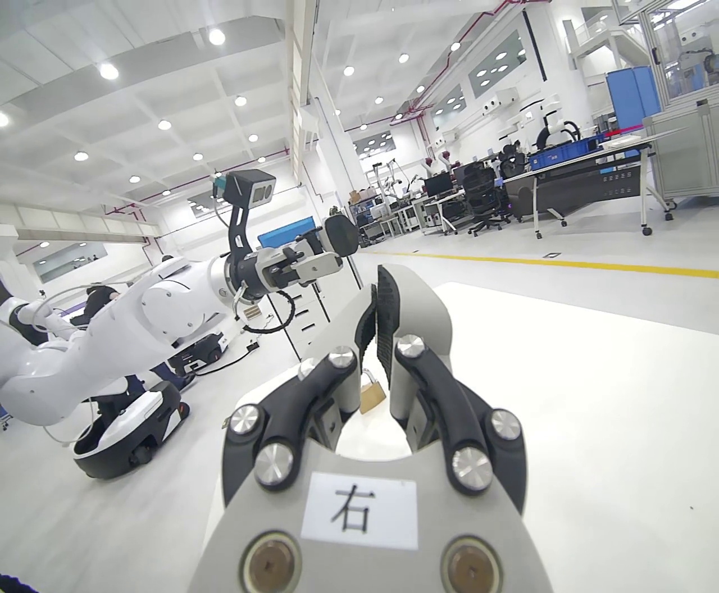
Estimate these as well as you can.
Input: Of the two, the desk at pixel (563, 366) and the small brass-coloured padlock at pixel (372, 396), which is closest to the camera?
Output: desk
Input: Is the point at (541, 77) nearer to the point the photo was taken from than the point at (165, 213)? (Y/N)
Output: Y
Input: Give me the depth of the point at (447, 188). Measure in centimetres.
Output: 495
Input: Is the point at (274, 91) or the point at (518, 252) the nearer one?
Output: point at (518, 252)
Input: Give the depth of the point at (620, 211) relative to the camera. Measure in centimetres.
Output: 269
